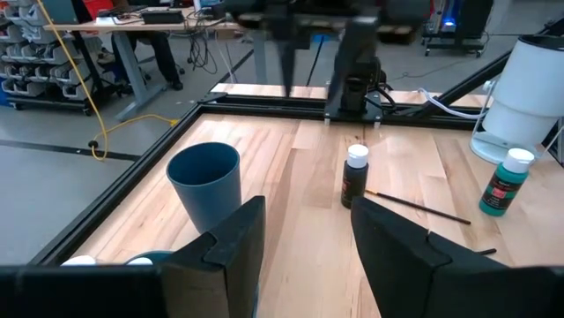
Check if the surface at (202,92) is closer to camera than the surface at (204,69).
yes
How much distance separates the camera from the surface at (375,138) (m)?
about 0.58 meters
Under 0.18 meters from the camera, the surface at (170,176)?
no
